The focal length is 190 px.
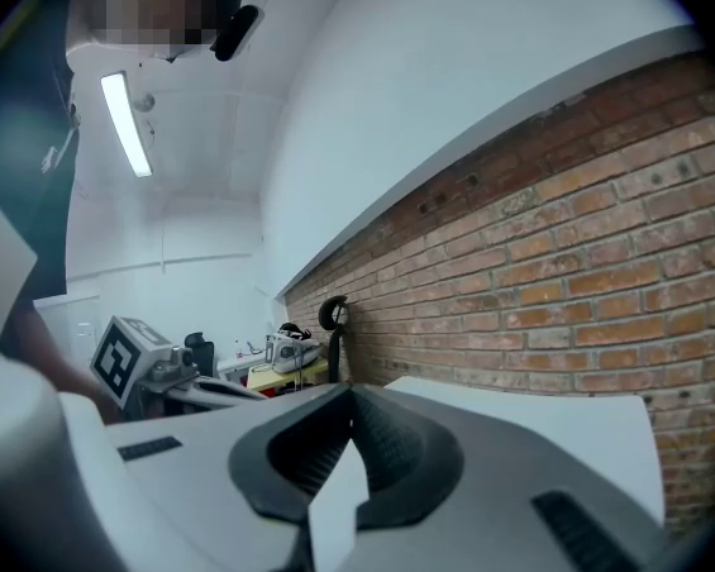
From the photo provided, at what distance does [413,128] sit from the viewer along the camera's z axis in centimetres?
43.9

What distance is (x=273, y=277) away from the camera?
2052 millimetres

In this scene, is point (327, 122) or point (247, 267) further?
point (247, 267)

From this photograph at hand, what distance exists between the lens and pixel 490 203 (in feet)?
1.41

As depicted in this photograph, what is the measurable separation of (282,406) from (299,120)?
1647mm

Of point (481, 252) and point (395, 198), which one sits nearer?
point (481, 252)

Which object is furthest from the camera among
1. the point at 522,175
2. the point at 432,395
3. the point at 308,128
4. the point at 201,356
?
the point at 201,356

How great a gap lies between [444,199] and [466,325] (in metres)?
0.40

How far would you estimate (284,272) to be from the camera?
5.400ft

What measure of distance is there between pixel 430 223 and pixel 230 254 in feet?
8.14

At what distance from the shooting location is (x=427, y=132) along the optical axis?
0.41 metres

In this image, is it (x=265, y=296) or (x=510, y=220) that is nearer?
(x=510, y=220)

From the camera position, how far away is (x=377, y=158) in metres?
0.57

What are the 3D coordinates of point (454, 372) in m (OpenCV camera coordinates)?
(0.325, 0.289, 0.558)

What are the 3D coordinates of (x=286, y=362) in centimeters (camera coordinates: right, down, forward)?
(-44.0, 46.9, 109.2)

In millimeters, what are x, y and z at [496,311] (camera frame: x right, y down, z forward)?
(377, 68, 444)

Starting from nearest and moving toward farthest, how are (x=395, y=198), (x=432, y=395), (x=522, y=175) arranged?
(x=522, y=175)
(x=432, y=395)
(x=395, y=198)

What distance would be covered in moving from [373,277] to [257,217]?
2.42m

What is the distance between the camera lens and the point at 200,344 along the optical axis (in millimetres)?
1594

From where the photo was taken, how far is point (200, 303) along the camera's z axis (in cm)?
189.3

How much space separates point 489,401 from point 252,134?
266.5cm

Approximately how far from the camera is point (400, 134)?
18.83 inches

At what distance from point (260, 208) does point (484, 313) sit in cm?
299.5
